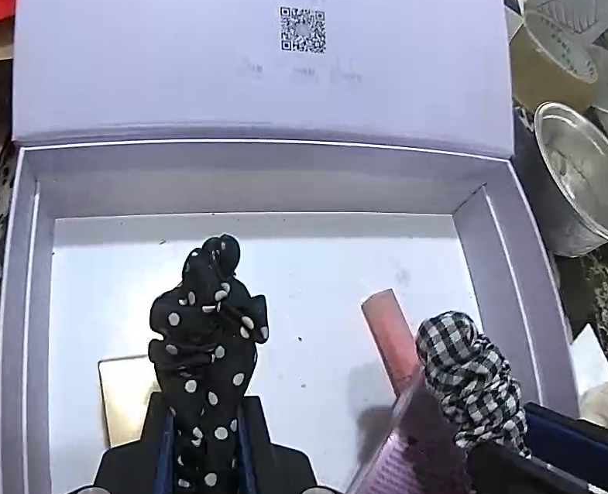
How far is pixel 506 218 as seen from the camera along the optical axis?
0.222 meters

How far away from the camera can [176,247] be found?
0.208 m

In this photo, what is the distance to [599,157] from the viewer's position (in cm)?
28.1

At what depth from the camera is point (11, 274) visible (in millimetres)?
135

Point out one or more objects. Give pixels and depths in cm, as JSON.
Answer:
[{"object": "open lilac box", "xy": [524, 257], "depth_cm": 21.2}]

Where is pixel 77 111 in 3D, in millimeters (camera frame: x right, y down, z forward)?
(-80, -51, 154)

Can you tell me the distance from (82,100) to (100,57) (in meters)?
0.017

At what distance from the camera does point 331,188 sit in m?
0.218

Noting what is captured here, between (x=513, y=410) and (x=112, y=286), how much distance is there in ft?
0.541

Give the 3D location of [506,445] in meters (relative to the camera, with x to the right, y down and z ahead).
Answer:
(0.068, 0.061, 0.134)

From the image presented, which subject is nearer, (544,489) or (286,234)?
(544,489)

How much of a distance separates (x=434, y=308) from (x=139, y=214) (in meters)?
0.151

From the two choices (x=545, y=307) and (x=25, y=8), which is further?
(x=545, y=307)

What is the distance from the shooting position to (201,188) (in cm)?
20.0

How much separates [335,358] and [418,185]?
9.2cm

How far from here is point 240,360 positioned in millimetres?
108

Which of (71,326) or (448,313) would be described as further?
(71,326)

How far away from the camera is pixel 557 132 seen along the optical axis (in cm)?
28.4
